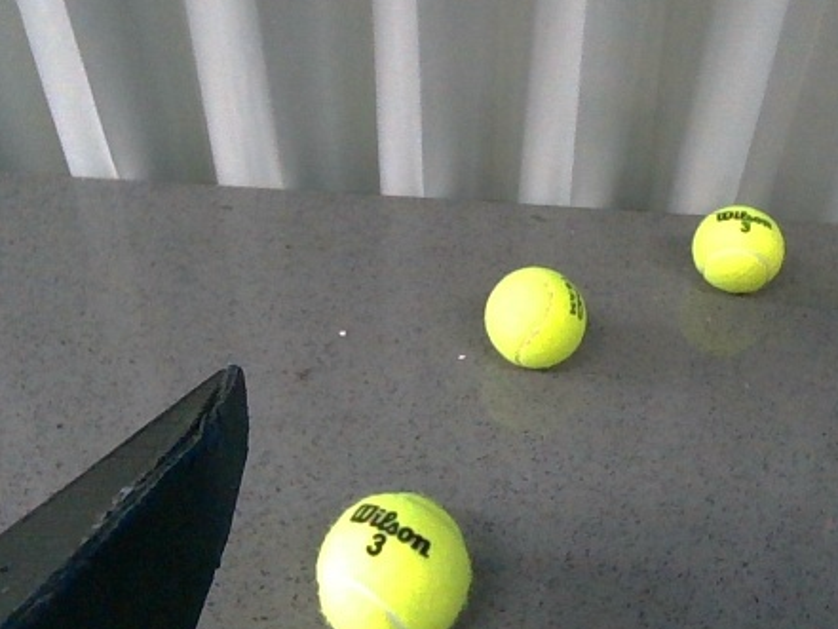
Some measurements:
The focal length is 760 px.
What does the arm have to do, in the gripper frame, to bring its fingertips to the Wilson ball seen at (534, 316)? 25 millimetres right; 212 millimetres down; 314 millimetres forward
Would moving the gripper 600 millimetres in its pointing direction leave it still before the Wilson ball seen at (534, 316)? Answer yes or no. no
